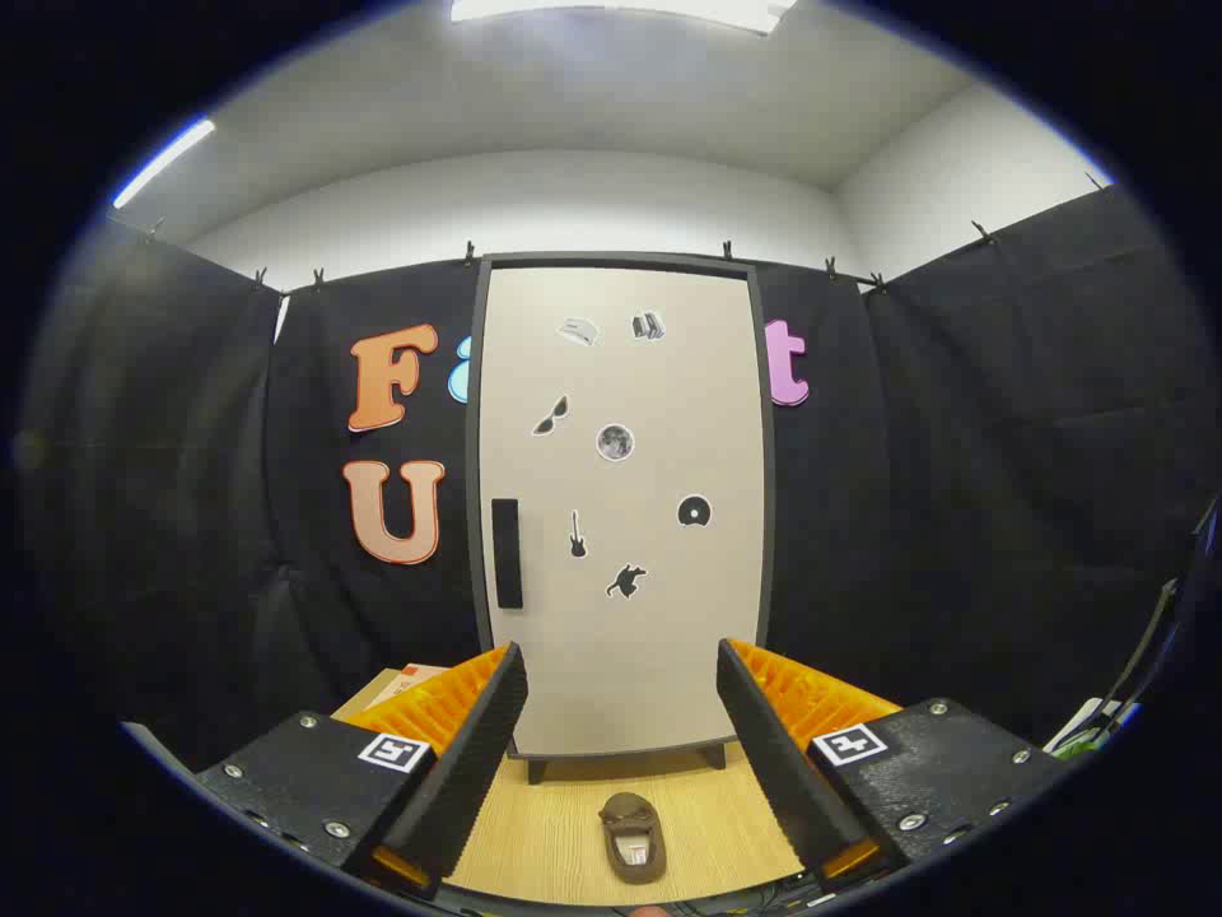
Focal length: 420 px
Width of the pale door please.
~322 millimetres.
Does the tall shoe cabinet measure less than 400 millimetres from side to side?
Yes.
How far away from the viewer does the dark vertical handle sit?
~446 millimetres.
